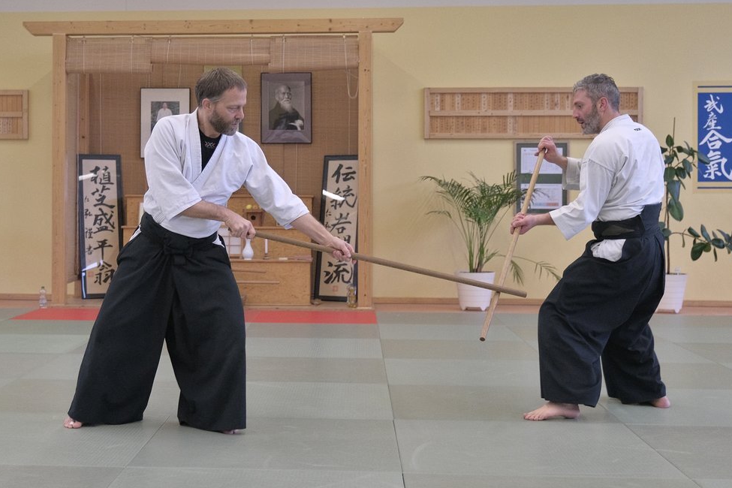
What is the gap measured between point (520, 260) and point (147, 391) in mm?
4585

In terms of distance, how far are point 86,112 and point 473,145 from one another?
3535mm

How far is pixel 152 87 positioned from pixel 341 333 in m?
3.32

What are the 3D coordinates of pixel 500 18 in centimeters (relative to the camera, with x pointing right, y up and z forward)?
(120, 201, 705)

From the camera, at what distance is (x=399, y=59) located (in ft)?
23.2

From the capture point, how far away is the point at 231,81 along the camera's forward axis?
293 centimetres

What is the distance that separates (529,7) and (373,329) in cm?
338

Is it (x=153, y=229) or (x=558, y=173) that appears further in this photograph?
(x=558, y=173)

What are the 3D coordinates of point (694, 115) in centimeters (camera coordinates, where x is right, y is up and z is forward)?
(294, 115, 700)

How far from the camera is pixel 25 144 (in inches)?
285

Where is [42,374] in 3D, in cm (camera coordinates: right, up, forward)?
(-163, -66, 403)

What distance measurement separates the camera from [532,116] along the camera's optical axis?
7.01 meters

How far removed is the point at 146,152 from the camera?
3033 millimetres

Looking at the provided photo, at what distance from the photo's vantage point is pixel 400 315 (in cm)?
637

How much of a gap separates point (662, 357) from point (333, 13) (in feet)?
13.8

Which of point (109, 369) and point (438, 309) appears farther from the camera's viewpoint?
point (438, 309)

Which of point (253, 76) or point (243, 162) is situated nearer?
point (243, 162)

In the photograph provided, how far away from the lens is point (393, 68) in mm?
7094

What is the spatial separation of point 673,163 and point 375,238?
272cm

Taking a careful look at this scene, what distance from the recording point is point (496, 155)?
23.2ft

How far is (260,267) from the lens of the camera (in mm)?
6762
